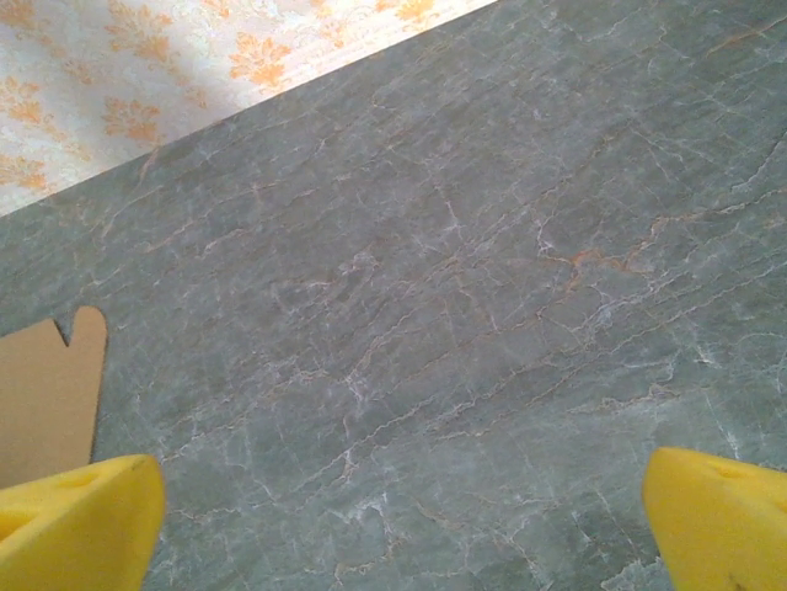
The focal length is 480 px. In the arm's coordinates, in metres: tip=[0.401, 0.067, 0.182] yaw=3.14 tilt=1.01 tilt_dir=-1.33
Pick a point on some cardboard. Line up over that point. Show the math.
Cardboard: at (51, 378)
Going straight down, the gripper lands at: (523, 522)
Offset right in the picture ≈ -0.365 m
Offset up in the picture ≈ 0.113 m
Picture right, in the arm's axes = (cos(yaw), sin(yaw)) = (cos(3.14), sin(3.14)) = (-1.000, 0.002)
Picture up, in the arm's axes = (-sin(yaw), cos(yaw)) = (-0.002, -1.000)
Move = offset right × picture right + offset up × picture up = -0.365 × (-1.000, 0.002) + 0.113 × (-0.002, -1.000) = (0.365, -0.114) m
New position = tip + move = (0.401, 0.067) + (0.365, -0.114) = (0.766, -0.047) m
Distance to move = √(0.365² + (-0.114)²) = 0.382 m
Lined up before the move (within 0.02 m)? 0.382 ≥ 0.02, so no
